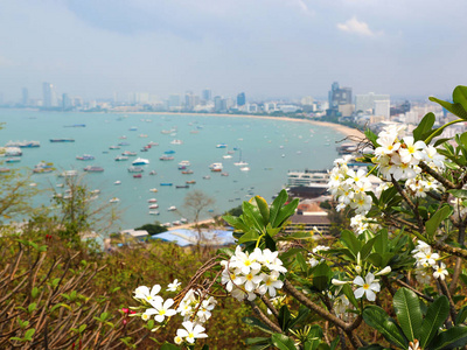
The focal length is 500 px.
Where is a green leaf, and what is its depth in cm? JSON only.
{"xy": [408, 313], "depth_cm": 138.6}
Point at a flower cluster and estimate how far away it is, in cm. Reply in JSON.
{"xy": [186, 309], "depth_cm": 139.7}
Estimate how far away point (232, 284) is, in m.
1.381
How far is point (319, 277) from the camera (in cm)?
142.0
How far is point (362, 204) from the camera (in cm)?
143.6
